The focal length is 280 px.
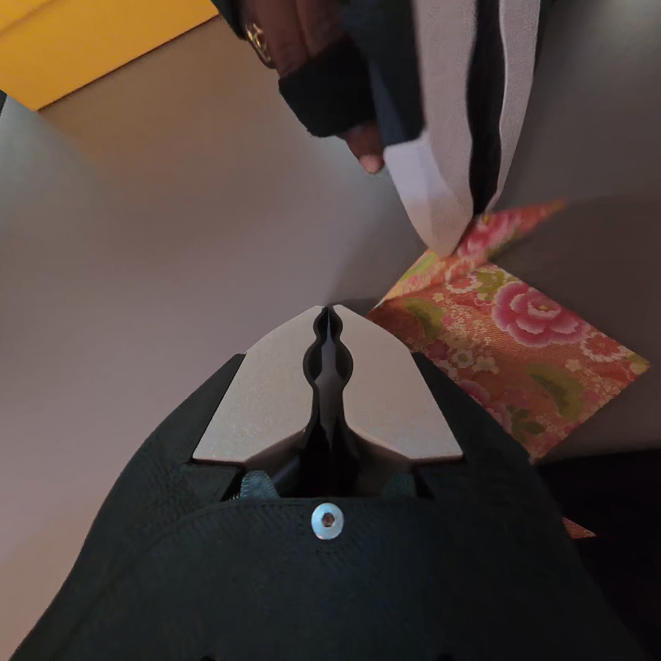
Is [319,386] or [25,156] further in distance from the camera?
[25,156]

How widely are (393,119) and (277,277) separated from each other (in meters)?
0.100

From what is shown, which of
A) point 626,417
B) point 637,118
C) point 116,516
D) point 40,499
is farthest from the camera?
point 40,499

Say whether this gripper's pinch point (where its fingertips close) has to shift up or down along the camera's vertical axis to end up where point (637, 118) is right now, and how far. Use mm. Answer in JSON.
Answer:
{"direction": "up", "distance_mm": 90}

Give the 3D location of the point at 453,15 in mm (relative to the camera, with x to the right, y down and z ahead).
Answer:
(32, -81, 72)

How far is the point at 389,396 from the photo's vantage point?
7.9cm

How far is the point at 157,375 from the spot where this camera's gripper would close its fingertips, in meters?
0.112

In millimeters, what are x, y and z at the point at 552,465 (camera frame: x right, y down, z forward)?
(83, 51, 104)

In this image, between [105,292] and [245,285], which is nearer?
[245,285]

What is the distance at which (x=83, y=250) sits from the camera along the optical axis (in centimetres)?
21.3

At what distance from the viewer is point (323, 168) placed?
0.173 m

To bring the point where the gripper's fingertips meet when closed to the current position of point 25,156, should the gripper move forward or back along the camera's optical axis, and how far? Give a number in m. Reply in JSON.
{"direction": "forward", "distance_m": 0.128}

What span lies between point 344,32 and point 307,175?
9.5 cm

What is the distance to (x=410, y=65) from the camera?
69 millimetres

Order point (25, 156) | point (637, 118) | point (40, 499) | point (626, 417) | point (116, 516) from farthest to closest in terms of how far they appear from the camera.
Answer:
point (25, 156), point (40, 499), point (637, 118), point (626, 417), point (116, 516)

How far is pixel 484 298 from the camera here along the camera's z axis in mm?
128

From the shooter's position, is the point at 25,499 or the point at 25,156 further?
the point at 25,156

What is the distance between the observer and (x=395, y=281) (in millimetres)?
143

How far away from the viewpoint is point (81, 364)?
0.604 feet

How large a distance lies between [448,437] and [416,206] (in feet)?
0.261

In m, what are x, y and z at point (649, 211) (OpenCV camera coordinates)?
(0.138, -0.052, 0.120)

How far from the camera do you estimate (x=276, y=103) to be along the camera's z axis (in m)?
0.199

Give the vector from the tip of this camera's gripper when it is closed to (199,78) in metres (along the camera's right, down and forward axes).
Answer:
(-0.108, -0.200, 0.087)

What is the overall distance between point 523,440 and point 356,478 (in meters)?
0.070

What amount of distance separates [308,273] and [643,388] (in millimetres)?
151

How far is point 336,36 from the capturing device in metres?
0.084
